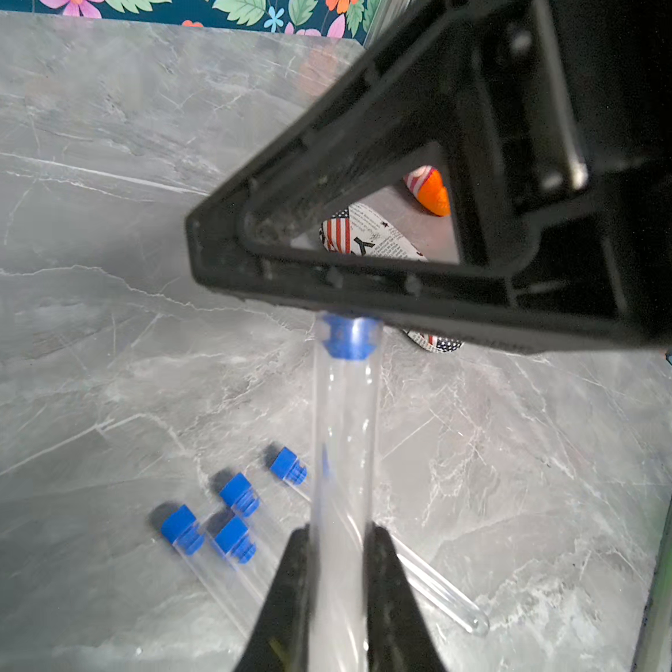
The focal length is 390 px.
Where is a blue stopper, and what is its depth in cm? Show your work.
Location: (182, 534)
Endpoints: (170, 516), (199, 548)
Apparent size = √((199 − 170)² + (548 − 516)²) = 43 px
Actual size ≈ 2.1 cm
Depth = focal length × actual size ÷ apparent size = 390 × 2.1 ÷ 43 = 19.0 cm
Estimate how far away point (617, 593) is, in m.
0.291
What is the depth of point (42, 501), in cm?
18.8
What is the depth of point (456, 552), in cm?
25.7
